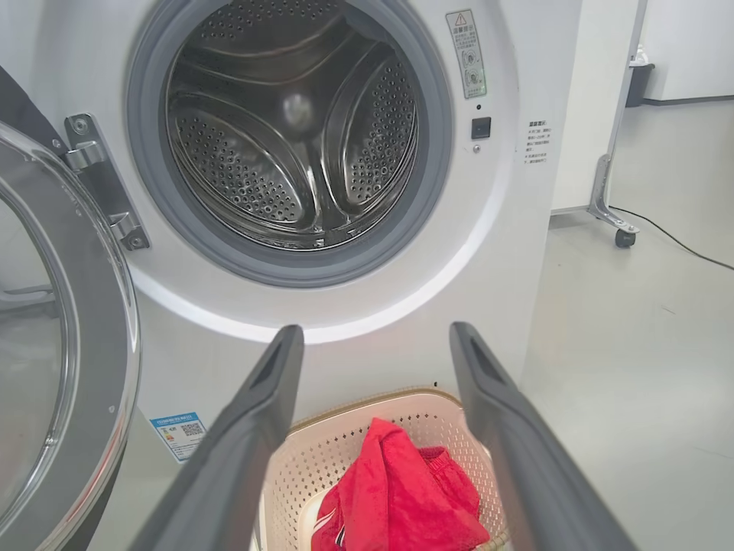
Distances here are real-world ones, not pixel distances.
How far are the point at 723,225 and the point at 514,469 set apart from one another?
1499 millimetres

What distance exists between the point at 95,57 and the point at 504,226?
1.430 ft

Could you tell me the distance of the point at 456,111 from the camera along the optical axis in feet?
1.266

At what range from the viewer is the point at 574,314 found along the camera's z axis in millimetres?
820

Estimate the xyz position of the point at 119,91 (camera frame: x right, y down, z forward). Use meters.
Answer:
(-0.220, -0.164, 0.328)

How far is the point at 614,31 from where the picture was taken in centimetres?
87.9

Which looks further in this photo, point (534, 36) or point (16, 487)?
point (534, 36)

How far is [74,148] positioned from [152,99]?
3.24 inches

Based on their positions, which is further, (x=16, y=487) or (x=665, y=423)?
(x=665, y=423)

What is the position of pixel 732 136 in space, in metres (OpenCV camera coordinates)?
(1.988, -0.756, 1.940)

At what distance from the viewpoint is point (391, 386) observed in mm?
554

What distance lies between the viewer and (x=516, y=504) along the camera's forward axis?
0.061 meters

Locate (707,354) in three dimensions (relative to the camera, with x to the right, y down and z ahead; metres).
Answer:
(0.638, 0.149, 0.685)

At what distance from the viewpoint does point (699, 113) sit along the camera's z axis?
2.529 metres

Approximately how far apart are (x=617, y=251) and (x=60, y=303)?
47.07 inches

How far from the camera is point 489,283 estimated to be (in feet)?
1.598

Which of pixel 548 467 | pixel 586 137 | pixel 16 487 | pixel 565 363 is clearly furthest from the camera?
pixel 586 137

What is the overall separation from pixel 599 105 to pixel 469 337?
1.169 metres

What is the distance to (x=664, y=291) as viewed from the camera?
860 mm

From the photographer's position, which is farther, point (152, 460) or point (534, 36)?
point (152, 460)

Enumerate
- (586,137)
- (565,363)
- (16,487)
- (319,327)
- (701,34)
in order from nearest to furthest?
(16,487), (319,327), (565,363), (586,137), (701,34)

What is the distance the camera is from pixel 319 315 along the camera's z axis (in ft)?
1.605

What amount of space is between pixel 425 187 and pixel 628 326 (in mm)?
628
